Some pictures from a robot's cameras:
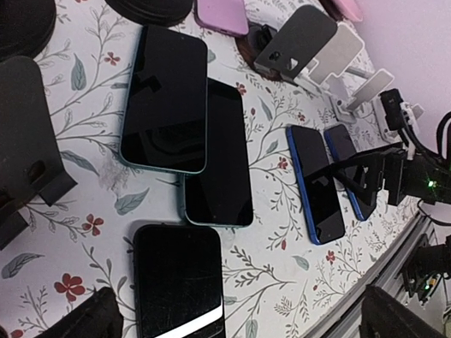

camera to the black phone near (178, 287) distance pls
Around 201 millimeters
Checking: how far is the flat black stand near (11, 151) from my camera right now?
Around 124 millimeters
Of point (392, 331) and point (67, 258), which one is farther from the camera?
Point (67, 258)
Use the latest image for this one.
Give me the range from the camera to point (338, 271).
Around 333 millimeters
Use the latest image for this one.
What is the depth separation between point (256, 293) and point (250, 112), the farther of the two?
Around 64 millimeters
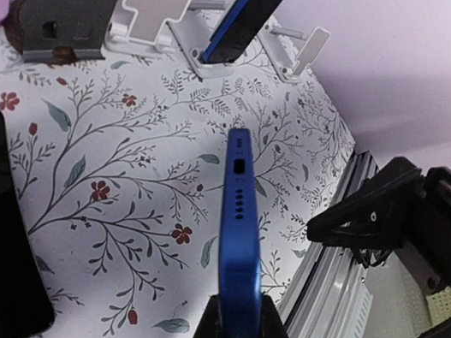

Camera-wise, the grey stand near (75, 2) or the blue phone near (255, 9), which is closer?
The grey stand
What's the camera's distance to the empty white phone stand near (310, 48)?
Around 424 millimeters
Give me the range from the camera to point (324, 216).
Around 152 millimeters
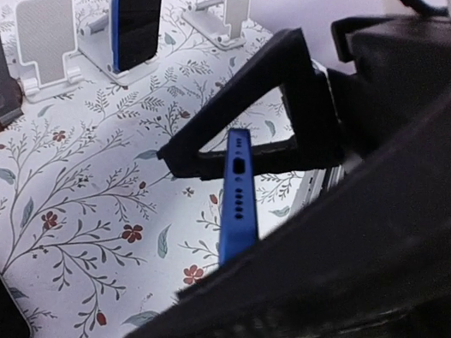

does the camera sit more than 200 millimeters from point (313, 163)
No
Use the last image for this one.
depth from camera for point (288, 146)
Around 132 millimeters
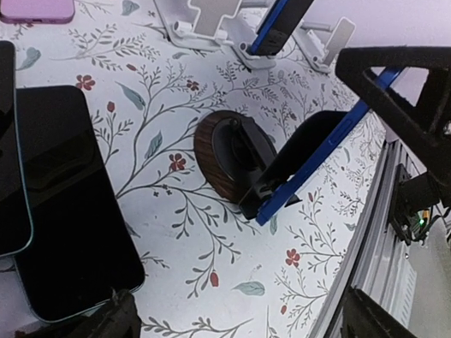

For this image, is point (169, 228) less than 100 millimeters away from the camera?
No
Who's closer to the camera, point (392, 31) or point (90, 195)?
Point (90, 195)
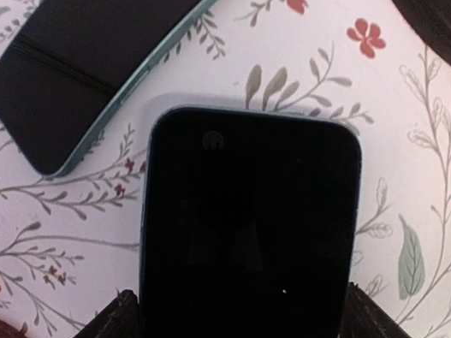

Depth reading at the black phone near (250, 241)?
Around 90 millimeters
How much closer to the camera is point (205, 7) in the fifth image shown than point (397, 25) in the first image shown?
542 millimeters
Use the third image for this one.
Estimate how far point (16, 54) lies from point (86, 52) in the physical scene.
Around 95 millimeters
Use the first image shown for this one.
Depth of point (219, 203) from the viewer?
Around 242 millimeters
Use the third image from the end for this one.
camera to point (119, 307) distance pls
Around 201 millimeters
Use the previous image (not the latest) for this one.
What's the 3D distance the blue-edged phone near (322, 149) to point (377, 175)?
Around 343 millimeters
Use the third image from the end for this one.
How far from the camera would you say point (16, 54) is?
Around 284 millimeters
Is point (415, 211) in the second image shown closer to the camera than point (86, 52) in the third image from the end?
Yes
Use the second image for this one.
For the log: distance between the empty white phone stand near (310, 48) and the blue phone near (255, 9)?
Around 191 millimeters
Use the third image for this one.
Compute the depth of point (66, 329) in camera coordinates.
Around 176 millimeters
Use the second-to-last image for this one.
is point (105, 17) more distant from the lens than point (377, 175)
No
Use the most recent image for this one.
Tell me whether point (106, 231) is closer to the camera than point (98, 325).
No
